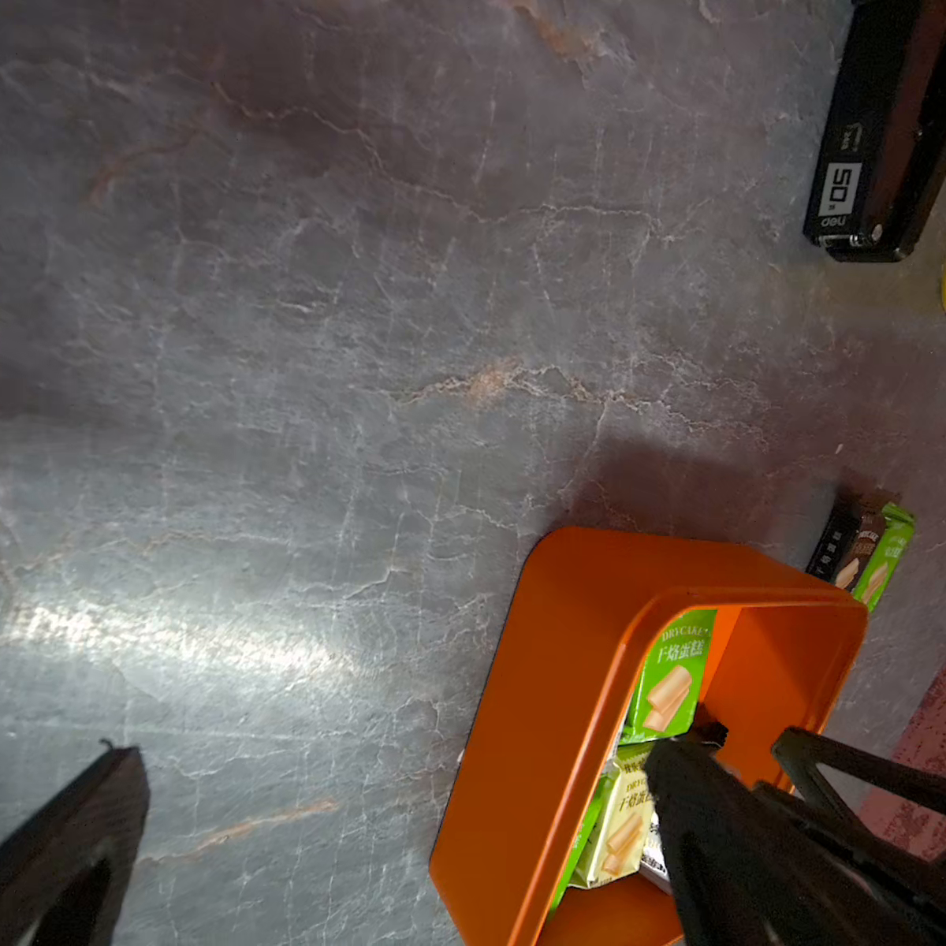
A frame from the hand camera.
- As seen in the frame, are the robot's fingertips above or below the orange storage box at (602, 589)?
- below
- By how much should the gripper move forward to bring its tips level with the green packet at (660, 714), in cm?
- 11.3 cm
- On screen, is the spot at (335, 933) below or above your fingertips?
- below
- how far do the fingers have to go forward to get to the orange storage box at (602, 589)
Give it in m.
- 0.094 m
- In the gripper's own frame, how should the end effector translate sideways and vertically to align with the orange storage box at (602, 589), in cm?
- right 7.5 cm, down 3.7 cm
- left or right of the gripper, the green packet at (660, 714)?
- right
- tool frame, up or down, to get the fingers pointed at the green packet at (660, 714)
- down
